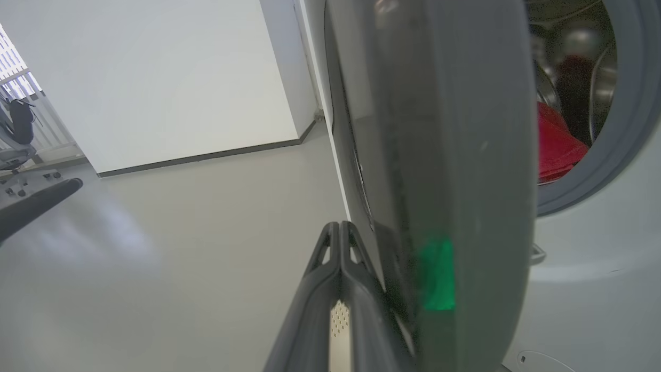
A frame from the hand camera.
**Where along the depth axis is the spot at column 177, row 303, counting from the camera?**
70.2cm

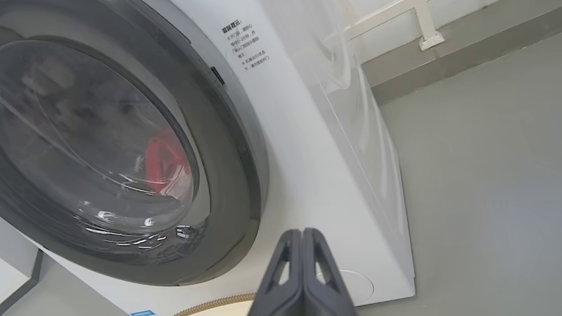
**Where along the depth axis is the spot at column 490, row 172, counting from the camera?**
64.9cm

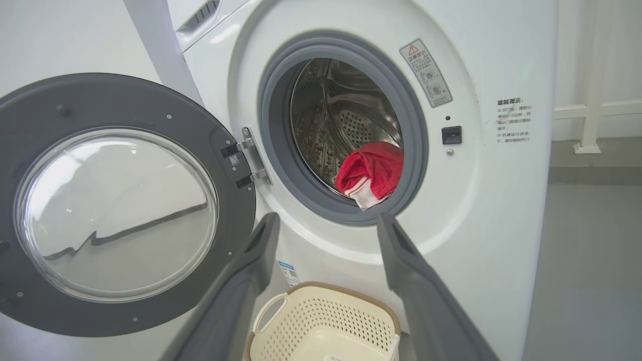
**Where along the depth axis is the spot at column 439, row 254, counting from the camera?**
36.4cm

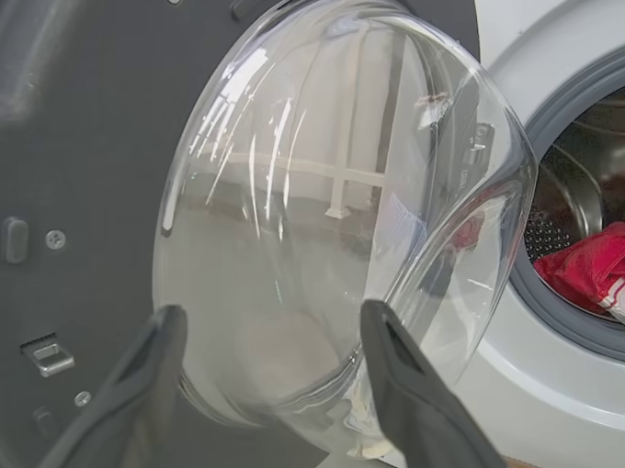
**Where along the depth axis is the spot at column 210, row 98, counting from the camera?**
17.3cm

